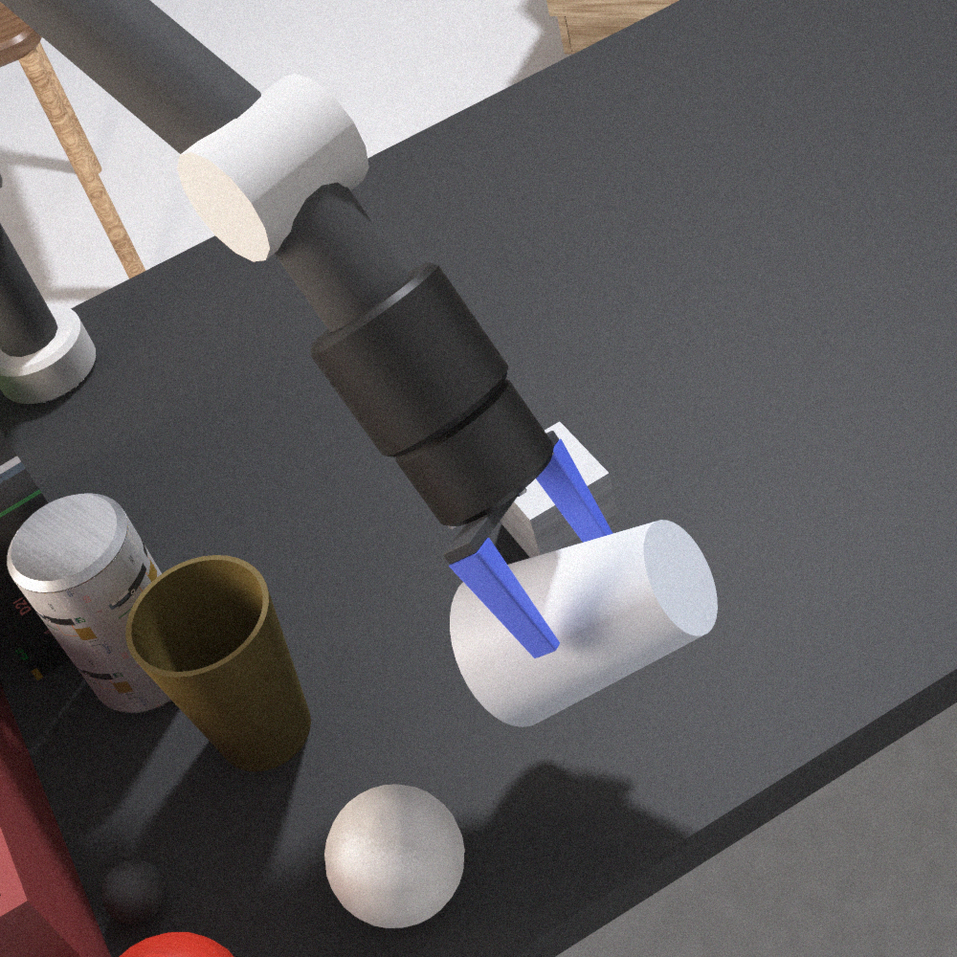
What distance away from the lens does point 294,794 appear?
0.795 meters

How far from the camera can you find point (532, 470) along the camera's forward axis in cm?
64.7

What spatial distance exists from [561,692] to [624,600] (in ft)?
0.202

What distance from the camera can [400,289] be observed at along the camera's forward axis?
62.6 cm

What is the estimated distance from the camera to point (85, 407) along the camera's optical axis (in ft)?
3.410

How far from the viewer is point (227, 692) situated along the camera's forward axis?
741 mm

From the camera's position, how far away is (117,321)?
1.096 m

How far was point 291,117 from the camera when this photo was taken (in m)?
0.617

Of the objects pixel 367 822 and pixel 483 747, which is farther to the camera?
pixel 483 747

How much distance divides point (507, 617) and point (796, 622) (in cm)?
21.9

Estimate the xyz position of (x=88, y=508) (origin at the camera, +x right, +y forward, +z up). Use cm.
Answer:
(-20.5, 79.4, -1.6)

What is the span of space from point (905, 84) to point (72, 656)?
70.0cm

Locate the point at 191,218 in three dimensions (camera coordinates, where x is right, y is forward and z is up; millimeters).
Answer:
(-458, 2406, 415)

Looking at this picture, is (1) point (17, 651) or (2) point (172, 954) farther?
(1) point (17, 651)

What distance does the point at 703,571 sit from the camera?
67.6 centimetres

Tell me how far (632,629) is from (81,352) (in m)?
0.547

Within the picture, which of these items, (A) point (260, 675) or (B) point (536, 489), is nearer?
(A) point (260, 675)
